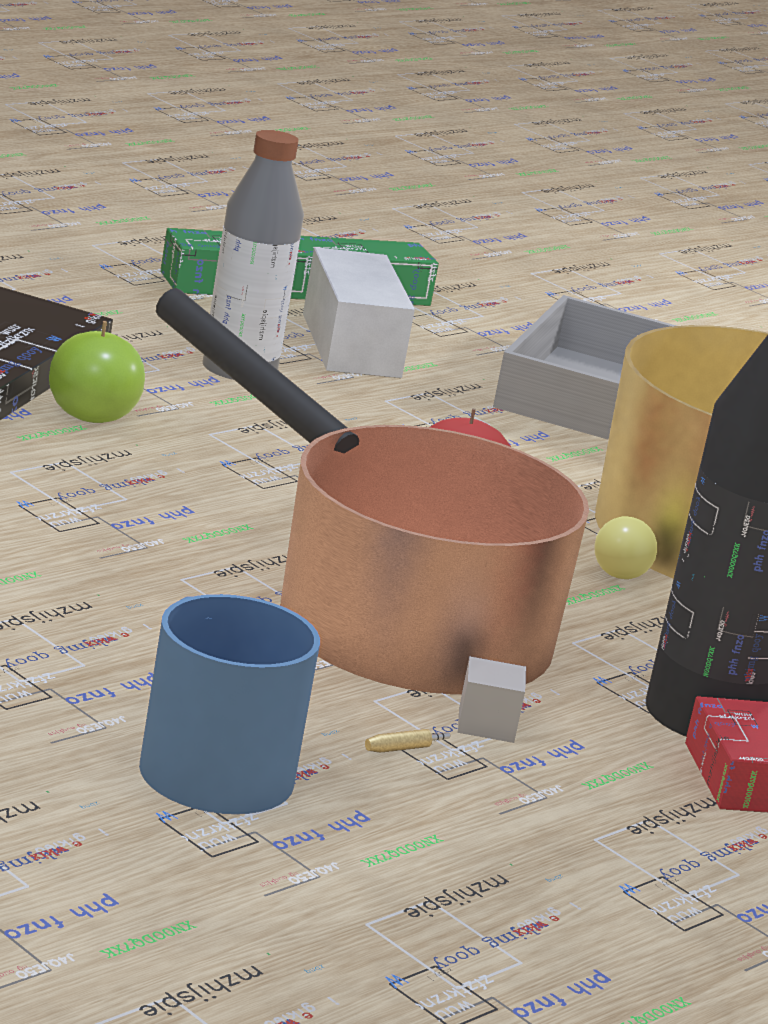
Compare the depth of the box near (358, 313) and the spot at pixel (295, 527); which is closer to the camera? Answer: the spot at pixel (295, 527)
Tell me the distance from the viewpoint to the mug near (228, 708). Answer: approximately 1.4 m
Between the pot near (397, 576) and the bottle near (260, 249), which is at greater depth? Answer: the bottle
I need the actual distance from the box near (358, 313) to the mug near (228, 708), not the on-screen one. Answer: approximately 0.7 m
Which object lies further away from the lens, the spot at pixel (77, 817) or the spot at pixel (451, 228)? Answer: the spot at pixel (451, 228)
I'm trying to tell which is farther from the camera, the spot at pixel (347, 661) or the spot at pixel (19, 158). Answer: the spot at pixel (19, 158)
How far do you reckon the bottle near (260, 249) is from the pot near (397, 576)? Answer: approximately 0.5 m
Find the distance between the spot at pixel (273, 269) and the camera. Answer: approximately 2.0 m
